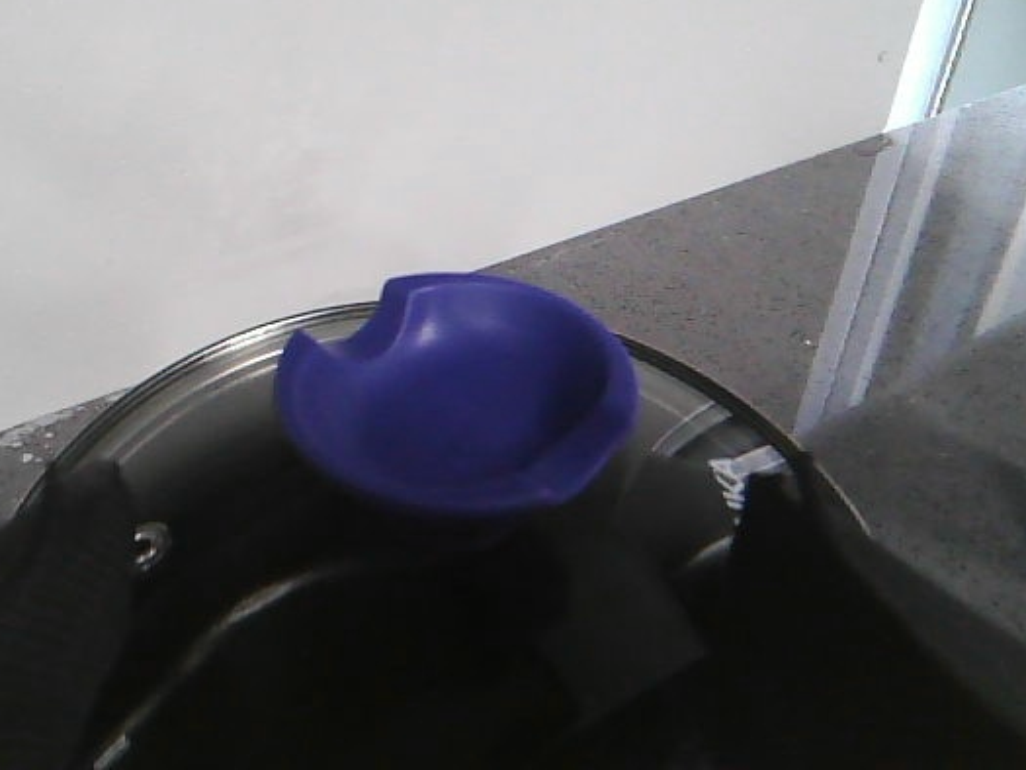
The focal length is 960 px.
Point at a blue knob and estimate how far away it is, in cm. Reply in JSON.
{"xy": [458, 401], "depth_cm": 17.4}
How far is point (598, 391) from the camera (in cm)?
16.6
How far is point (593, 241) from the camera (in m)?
0.59
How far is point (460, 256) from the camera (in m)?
0.55
